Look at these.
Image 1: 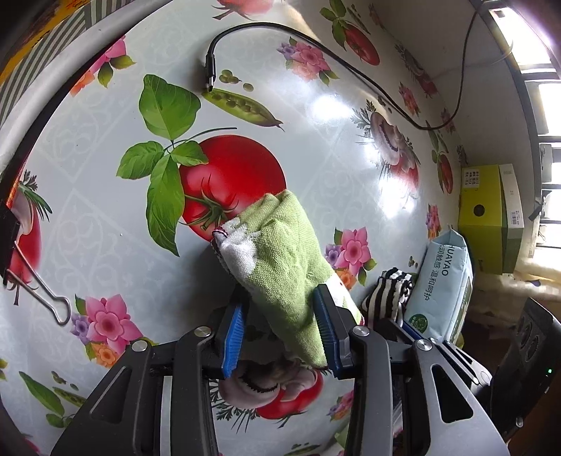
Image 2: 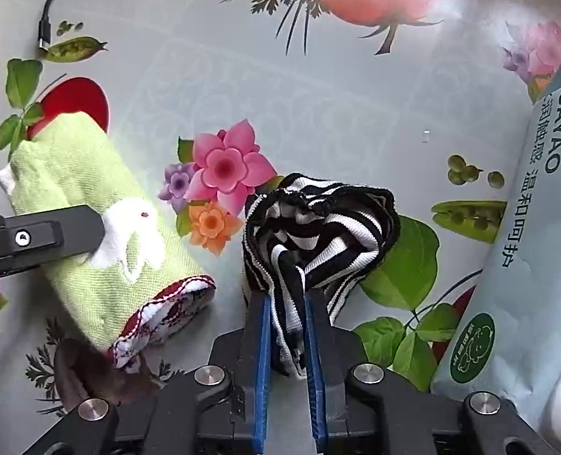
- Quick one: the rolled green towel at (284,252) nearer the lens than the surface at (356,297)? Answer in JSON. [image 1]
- {"answer": true}
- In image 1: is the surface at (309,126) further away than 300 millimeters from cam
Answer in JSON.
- {"answer": false}
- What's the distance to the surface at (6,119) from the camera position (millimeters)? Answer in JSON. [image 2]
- {"answer_mm": 195}
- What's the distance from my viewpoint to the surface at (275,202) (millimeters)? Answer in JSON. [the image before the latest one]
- {"answer_mm": 108}
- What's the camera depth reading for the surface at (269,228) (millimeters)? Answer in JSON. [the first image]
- {"answer_mm": 95}
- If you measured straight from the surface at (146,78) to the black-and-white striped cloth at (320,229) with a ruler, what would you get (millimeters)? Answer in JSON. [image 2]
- {"answer_mm": 124}
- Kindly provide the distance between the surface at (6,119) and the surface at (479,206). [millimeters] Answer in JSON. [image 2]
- {"answer_mm": 276}
